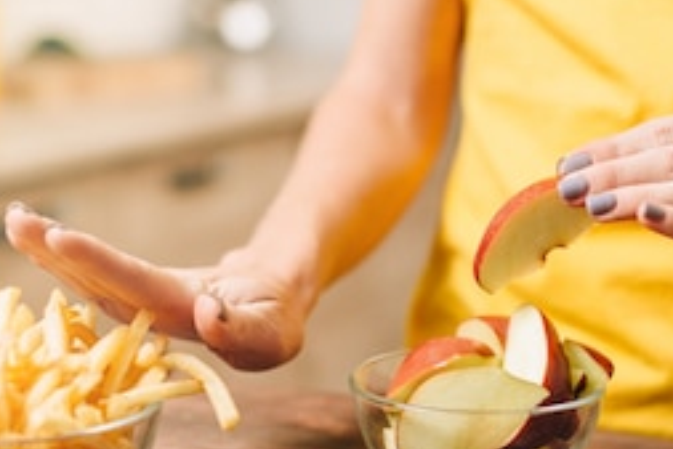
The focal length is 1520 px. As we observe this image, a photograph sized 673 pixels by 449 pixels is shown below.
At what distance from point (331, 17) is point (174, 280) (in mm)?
3085

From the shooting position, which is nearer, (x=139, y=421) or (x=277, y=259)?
(x=139, y=421)

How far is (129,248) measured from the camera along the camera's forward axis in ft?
8.35

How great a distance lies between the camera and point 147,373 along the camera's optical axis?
874 millimetres

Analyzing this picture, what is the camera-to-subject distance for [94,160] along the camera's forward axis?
2394mm

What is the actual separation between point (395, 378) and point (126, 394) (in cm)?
18

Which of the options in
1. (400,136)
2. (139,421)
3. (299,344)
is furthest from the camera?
(400,136)

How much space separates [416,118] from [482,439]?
54 cm

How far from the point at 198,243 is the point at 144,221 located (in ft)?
0.61

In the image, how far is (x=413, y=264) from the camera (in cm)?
354

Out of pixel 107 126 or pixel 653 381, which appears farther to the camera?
pixel 107 126

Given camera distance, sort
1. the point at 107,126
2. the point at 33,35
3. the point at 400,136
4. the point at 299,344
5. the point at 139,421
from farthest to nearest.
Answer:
the point at 33,35, the point at 107,126, the point at 400,136, the point at 299,344, the point at 139,421

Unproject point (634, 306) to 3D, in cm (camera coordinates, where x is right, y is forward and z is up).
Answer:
(23, 118, -6)

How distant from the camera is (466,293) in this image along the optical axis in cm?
129

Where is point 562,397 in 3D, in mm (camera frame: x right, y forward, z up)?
(132, 875, -101)

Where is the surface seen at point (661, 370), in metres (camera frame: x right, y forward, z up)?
(0.25, 1.16, -0.11)

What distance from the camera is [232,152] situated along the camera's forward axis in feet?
9.22

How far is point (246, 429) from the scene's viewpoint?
3.59 feet

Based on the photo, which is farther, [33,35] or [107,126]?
[33,35]

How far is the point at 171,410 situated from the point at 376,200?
0.26m

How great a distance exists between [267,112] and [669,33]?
1.69 m

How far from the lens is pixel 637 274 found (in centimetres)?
118

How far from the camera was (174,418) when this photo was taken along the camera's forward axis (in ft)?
3.63
